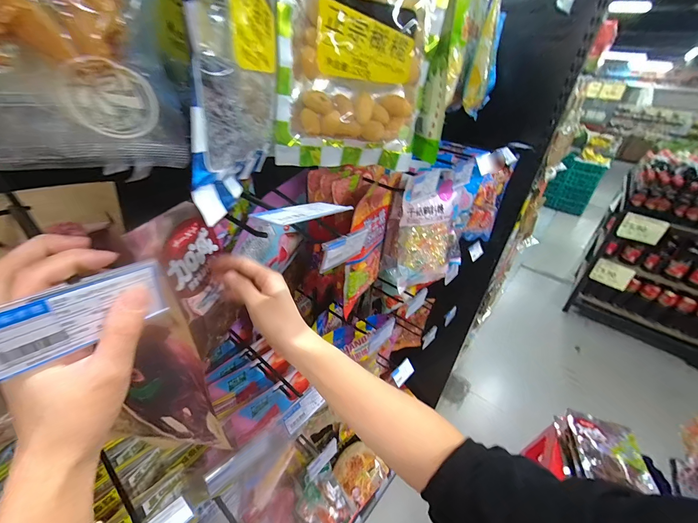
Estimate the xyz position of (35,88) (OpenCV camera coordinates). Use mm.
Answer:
(-158, -87, 154)

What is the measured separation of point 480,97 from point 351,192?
30.8 centimetres

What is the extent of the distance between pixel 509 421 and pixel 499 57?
1879 millimetres

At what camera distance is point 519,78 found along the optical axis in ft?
2.965

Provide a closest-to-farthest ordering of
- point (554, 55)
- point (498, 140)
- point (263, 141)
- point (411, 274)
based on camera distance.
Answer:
1. point (263, 141)
2. point (411, 274)
3. point (554, 55)
4. point (498, 140)

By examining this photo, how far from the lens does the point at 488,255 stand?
1.080m

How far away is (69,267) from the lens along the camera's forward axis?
17.1cm

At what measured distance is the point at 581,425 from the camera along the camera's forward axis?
1085 mm

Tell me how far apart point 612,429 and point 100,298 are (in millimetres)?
1471

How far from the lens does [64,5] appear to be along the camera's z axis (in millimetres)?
140

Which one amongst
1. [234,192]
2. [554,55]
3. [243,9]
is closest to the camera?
[243,9]

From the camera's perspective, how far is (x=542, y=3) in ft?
2.253

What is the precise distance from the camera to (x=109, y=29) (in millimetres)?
150

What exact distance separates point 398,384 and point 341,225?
0.559 meters

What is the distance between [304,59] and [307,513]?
119.0cm

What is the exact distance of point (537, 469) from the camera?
0.885ft

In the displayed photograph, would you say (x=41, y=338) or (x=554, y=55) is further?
(x=554, y=55)

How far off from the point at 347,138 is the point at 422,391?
4.477ft

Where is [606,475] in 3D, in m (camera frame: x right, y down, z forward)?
(0.795, 0.660, 0.946)

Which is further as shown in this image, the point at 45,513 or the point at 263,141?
the point at 263,141

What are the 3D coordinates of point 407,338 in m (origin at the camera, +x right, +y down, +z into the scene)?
(0.251, 0.331, 1.313)

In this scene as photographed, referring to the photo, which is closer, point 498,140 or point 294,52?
point 294,52

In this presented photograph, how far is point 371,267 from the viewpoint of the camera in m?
0.611
